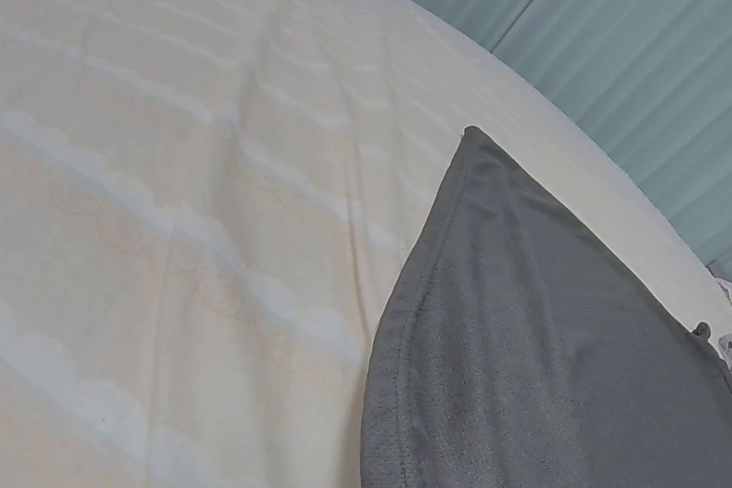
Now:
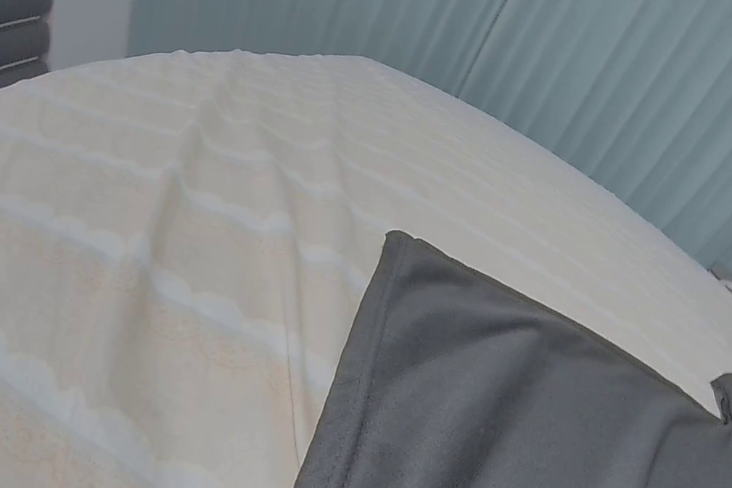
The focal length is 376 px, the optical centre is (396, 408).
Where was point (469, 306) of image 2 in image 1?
[492, 221]
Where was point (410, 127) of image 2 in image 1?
[448, 71]
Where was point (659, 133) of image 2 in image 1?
[683, 125]
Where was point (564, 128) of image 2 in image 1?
[589, 105]
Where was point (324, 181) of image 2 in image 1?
[376, 99]
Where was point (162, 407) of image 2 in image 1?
[250, 233]
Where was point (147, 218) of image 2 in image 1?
[230, 96]
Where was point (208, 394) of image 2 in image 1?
[287, 232]
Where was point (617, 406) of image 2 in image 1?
[603, 329]
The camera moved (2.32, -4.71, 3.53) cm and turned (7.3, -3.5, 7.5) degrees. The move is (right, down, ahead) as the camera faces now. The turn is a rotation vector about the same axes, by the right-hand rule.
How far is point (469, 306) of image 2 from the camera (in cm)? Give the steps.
In image 1: (492, 221)
Lens distortion: too large to triangulate
Depth by eye ≈ 21.9 cm
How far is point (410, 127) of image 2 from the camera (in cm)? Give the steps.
In image 1: (448, 71)
Lens distortion: too large to triangulate
Depth by eye ≈ 45.6 cm
